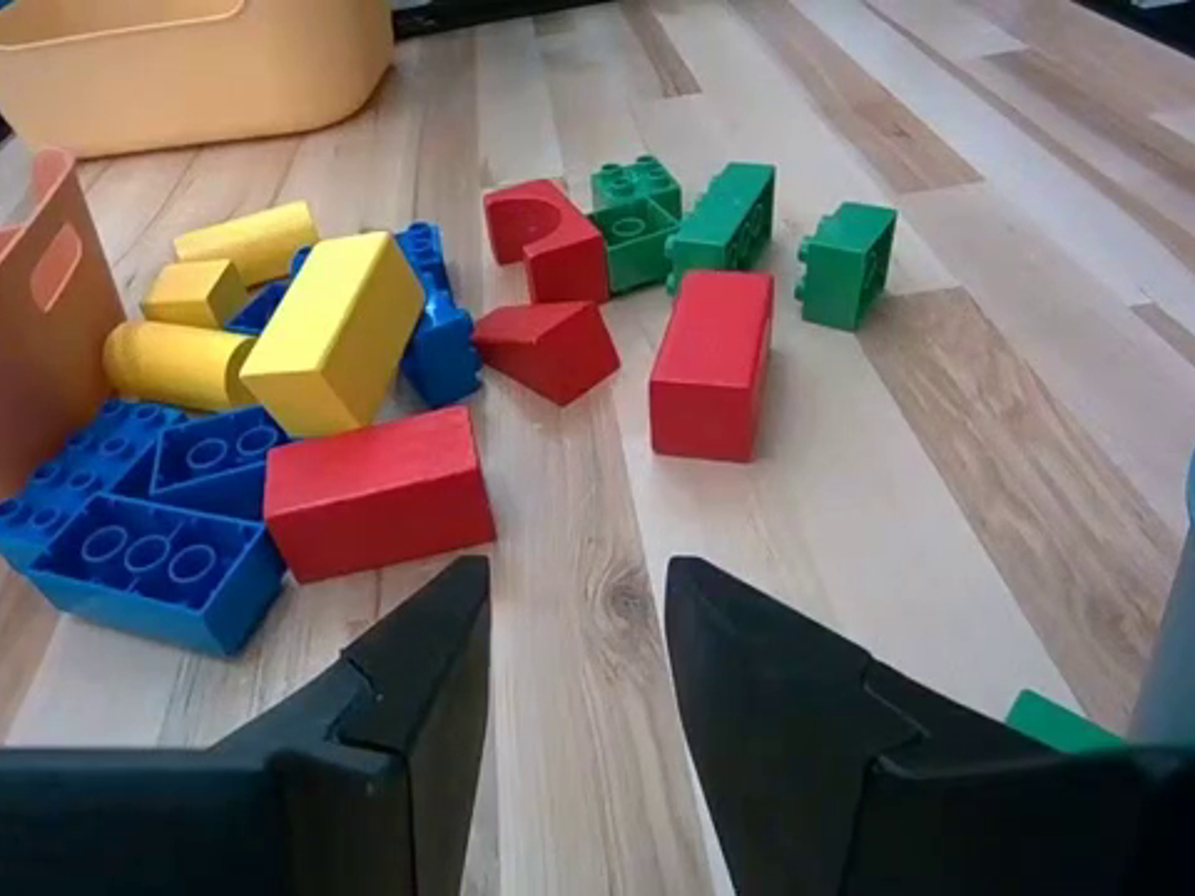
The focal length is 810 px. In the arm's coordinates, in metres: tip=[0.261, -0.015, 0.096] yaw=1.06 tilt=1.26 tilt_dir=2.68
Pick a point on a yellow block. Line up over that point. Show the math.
Yellow block: pixel (329, 349)
Going straight down, the gripper lands at: (637, 886)
Offset right in the image ≈ -0.066 m
Offset up in the image ≈ 0.124 m
Image right, in the arm's axes = (cos(yaw), sin(yaw)) = (cos(1.06), sin(1.06)) = (0.489, 0.872)
Image up, in the arm's axes = (-sin(yaw), cos(yaw)) = (-0.872, 0.489)
Move = offset right × image right + offset up × image up = -0.066 × (0.489, 0.872) + 0.124 × (-0.872, 0.489) = (-0.140, 0.003) m
New position = tip + move = (0.261, -0.015) + (-0.140, 0.003) = (0.121, -0.012) m
Distance to move = √((-0.140)² + 0.003²) = 0.140 m
Already lined up (within 0.02 m)? 0.140 ≥ 0.02, so no
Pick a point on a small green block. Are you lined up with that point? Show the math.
Small green block: pixel (842, 252)
Going straight down, the gripper lands at: (637, 886)
Offset right in the image ≈ 0.094 m
Offset up in the image ≈ 0.178 m
Image right, in the arm's axes = (cos(yaw), sin(yaw)) = (cos(1.06), sin(1.06)) = (0.489, 0.872)
Image up, in the arm's axes = (-sin(yaw), cos(yaw)) = (-0.872, 0.489)
Move = offset right × image right + offset up × image up = 0.094 × (0.489, 0.872) + 0.178 × (-0.872, 0.489) = (-0.109, 0.169) m
New position = tip + move = (0.261, -0.015) + (-0.109, 0.169) = (0.152, 0.154) m
Distance to move = √((-0.109)² + 0.169²) = 0.201 m
Lined up (within 0.02 m)? 0.201 ≥ 0.02, so no
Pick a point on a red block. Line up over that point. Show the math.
Red block: pixel (372, 489)
Going straight down, the gripper lands at: (637, 886)
Offset right in the image ≈ -0.057 m
Offset up in the image ≈ 0.093 m
Image right, in the arm's axes = (cos(yaw), sin(yaw)) = (cos(1.06), sin(1.06)) = (0.489, 0.872)
Image up, in the arm's axes = (-sin(yaw), cos(yaw)) = (-0.872, 0.489)
Move = offset right × image right + offset up × image up = -0.057 × (0.489, 0.872) + 0.093 × (-0.872, 0.489) = (-0.109, -0.004) m
New position = tip + move = (0.261, -0.015) + (-0.109, -0.004) = (0.152, -0.019) m
Distance to move = √((-0.109)² + (-0.004)²) = 0.109 m
Already lined up (within 0.02 m)? 0.109 ≥ 0.02, so no
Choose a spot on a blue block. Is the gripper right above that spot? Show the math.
Blue block: pixel (158, 571)
Going straight down, the gripper lands at: (637, 886)
Offset right in the image ≈ -0.120 m
Offset up in the image ≈ 0.081 m
Image right, in the arm's axes = (cos(yaw), sin(yaw)) = (cos(1.06), sin(1.06)) = (0.489, 0.872)
Image up, in the arm's axes = (-sin(yaw), cos(yaw)) = (-0.872, 0.489)
Move = offset right × image right + offset up × image up = -0.120 × (0.489, 0.872) + 0.081 × (-0.872, 0.489) = (-0.129, -0.065) m
New position = tip + move = (0.261, -0.015) + (-0.129, -0.065) = (0.132, -0.080) m
Distance to move = √((-0.129)² + (-0.065)²) = 0.144 m
Lined up (within 0.02 m)? 0.144 ≥ 0.02, so no
